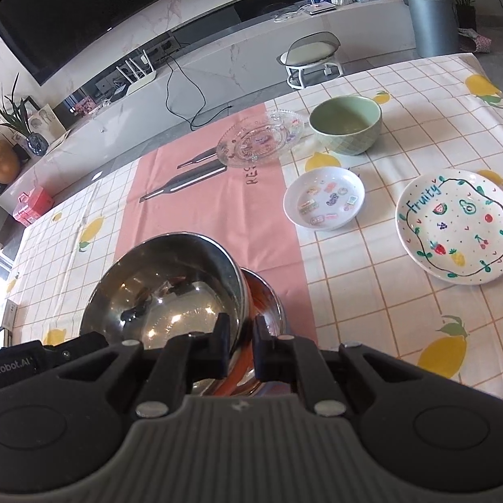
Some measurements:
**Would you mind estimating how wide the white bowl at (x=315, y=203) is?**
9.3 centimeters

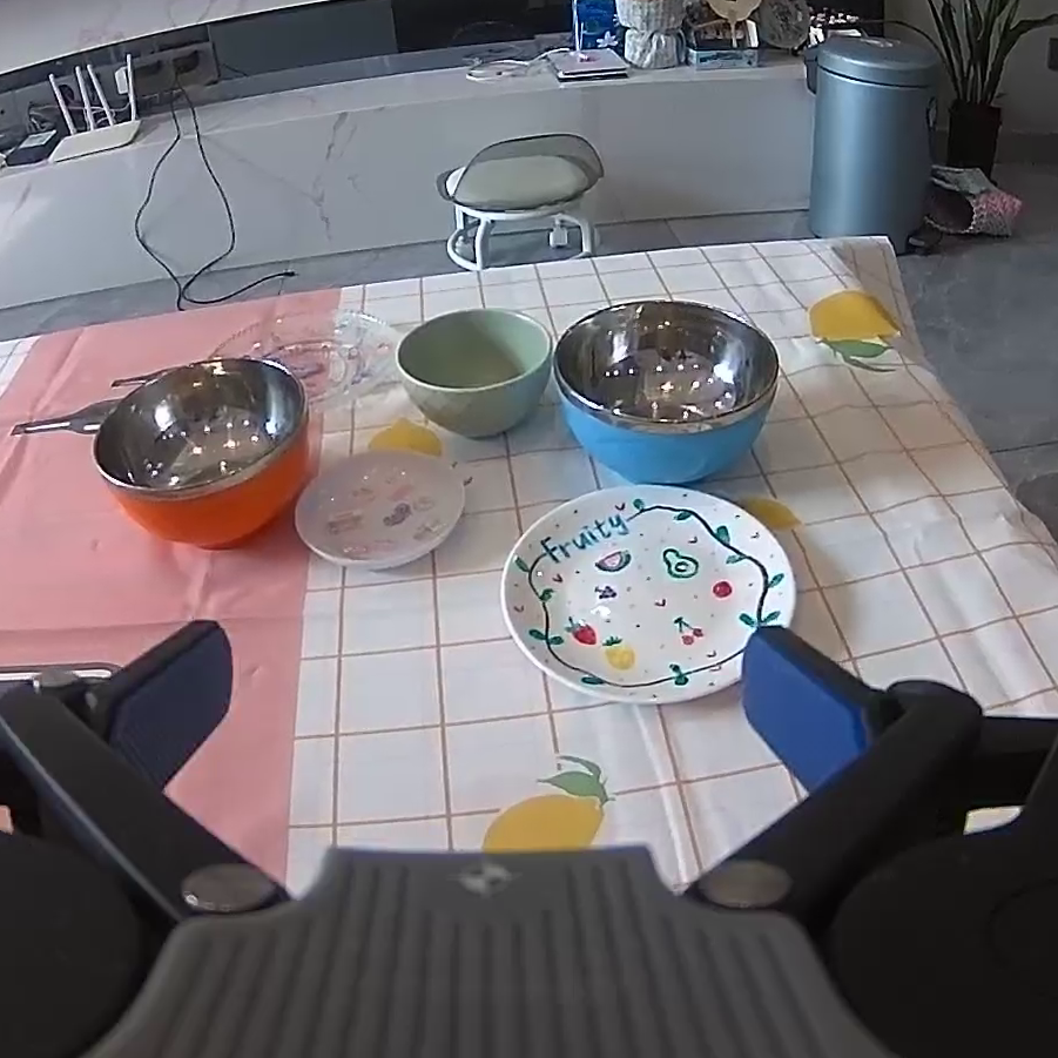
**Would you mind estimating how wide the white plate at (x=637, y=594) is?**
14.2 centimeters

